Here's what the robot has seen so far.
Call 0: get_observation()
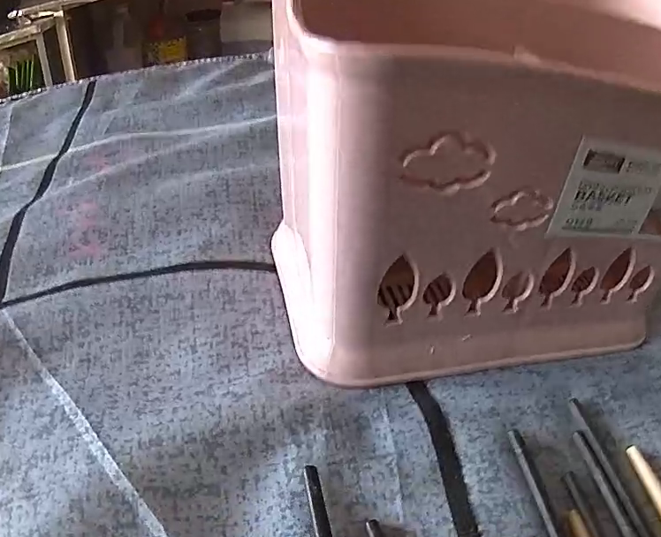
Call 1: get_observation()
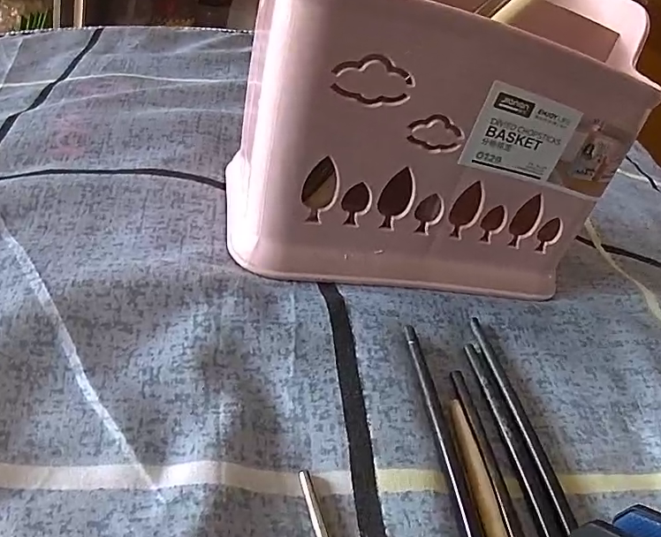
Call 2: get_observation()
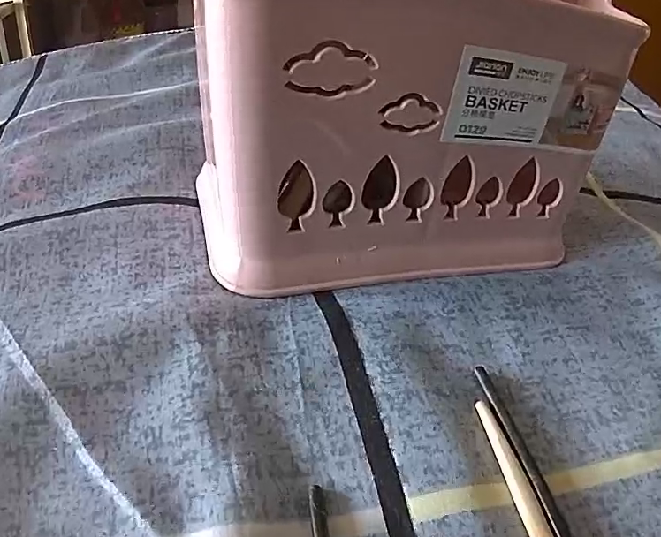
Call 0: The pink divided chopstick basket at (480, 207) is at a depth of fifteen centimetres.
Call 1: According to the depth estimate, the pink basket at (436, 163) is nineteen centimetres from the camera.
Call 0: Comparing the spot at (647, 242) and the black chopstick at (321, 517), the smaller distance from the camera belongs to the black chopstick at (321, 517).
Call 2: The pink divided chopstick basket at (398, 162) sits seventeen centimetres from the camera.
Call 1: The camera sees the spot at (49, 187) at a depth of twenty-two centimetres.
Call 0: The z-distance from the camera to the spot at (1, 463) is fourteen centimetres.
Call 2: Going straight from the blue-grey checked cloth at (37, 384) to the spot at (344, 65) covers thirteen centimetres.
